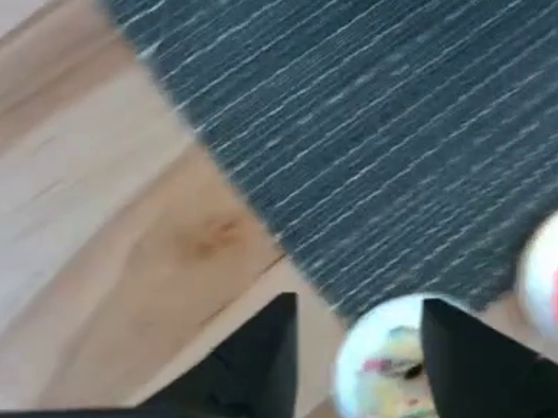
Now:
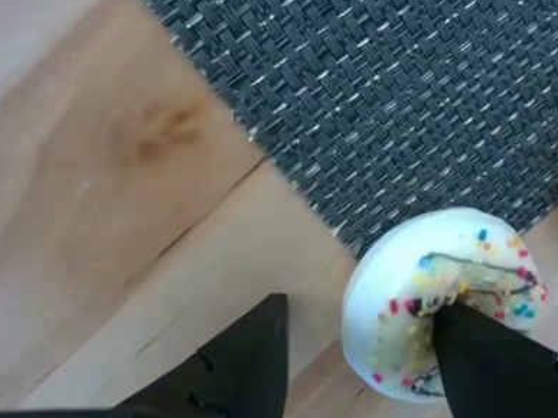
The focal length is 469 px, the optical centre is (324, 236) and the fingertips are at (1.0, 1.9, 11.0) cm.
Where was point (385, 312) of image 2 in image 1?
[364, 369]
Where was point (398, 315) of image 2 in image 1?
[373, 372]
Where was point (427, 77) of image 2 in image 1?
[401, 200]
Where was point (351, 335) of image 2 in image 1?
[339, 388]
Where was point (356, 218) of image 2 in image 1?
[349, 299]
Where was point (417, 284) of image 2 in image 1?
[388, 349]
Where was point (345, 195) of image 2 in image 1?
[340, 282]
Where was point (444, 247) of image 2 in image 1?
[411, 322]
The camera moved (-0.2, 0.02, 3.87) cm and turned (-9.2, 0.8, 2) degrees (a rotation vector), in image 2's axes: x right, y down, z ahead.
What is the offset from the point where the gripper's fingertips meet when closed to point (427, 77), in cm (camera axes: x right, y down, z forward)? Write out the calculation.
Match in image 1: (401, 200)
Lens distortion: small
Without the rotation = (401, 200) rotated by (9.2, -0.8, -2) degrees = (394, 120)
Shift in y = 120 - 77 = 43 px
Pixels from centre = 120 - 236 = -116 px
Depth = (focal length * move down - pixels from centre * move ahead) / shift = (469 * 0.02 - (-116) * 3.87) / 43 = (9.38 - (-448.92)) / 43 = 458.3 / 43 = 10.7 cm
Right of the camera = (x - centre x) * depth / focal length = (427 - 324) * 10.7 / 469 = 2.3 cm
Down from the camera = (y - centre y) * depth / focal length = (77 - 236) * 10.7 / 469 = -3.6 cm
From the fingertips = (right, down, depth) - fingertips = (2.3, -3.6, 10.7) - (1.0, 1.9, 11.0) = (1.3, -5.5, -0.3) cm
If I closed now, would that point be between the fingertips? no
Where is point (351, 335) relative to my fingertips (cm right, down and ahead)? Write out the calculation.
Match in image 1: (339, 388)
Lens distortion: small
Without the rotation = (339, 388) rotated by (9.2, -0.8, -2) degrees = (336, 308)
Shift in y = 308 - 335 = -27 px
Pixels from centre = 308 - 236 = 72 px
Depth = (focal length * move down - pixels from centre * move ahead) / shift = (469 * 0.02 - 72 * 3.87) / (-27) = (9.38 - 278.64) / (-27) = -269.26 / (-27) = 10.0 cm
Right of the camera = (x - centre x) * depth / focal length = (351 - 324) * 10.0 / 469 = 0.6 cm
Down from the camera = (y - centre y) * depth / focal length = (335 - 236) * 10.0 / 469 = 2.1 cm
From the fingertips = (right, down, depth) - fingertips = (0.6, 2.1, 10.0) - (1.0, 1.9, 11.0) = (-0.4, 0.2, -1.0) cm
If I closed now, would that point be between the fingertips? yes
